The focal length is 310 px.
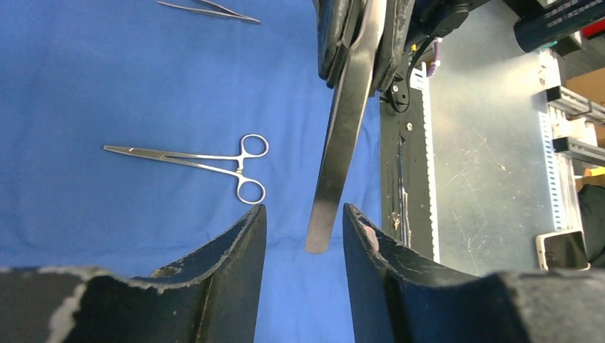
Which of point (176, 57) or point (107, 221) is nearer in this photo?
point (107, 221)

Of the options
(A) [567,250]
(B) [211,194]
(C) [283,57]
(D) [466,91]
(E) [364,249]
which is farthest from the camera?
(A) [567,250]

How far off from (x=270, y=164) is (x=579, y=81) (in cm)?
309.4

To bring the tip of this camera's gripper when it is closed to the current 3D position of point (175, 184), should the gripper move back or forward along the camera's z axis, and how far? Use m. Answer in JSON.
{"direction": "forward", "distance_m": 0.119}

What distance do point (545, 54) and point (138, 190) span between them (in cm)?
85.1

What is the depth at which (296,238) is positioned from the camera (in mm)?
317

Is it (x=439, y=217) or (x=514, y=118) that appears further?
(x=514, y=118)

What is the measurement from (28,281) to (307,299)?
0.304 metres

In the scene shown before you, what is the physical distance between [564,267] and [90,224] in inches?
28.68

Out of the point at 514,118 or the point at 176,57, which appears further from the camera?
the point at 514,118

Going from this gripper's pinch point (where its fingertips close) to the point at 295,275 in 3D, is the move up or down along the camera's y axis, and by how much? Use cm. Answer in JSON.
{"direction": "down", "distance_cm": 8.4}

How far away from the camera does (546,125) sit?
2.090ft

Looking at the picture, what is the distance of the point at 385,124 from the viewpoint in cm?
40.7

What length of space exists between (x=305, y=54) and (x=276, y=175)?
5.89 inches

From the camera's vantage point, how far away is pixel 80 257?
227 mm

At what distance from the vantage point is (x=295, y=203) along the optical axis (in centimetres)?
32.2

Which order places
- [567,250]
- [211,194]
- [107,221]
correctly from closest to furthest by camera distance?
[107,221]
[211,194]
[567,250]

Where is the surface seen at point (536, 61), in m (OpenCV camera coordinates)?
(0.494, -0.240, 0.659)

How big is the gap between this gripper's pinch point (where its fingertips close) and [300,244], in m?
0.177

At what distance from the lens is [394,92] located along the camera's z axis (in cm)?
41.4

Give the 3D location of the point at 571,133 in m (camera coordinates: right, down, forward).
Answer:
(0.579, -0.086, 0.670)

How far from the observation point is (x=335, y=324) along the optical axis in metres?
0.323

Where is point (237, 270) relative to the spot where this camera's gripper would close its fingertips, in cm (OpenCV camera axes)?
(-1.7, 0.7, -6.8)

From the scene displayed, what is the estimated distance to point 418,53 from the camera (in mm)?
416

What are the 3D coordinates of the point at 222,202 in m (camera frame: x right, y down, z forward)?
(-0.079, 0.028, 0.286)

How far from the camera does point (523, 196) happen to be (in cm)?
54.8

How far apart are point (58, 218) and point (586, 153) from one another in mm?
899
